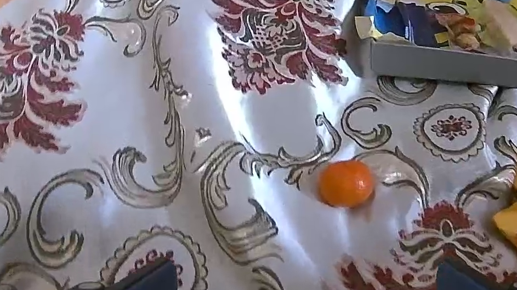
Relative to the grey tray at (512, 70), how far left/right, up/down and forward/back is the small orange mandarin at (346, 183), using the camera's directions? 6.7 inches left, 4.1 inches down, 2.5 inches back
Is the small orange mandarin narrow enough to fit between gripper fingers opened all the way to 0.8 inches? no
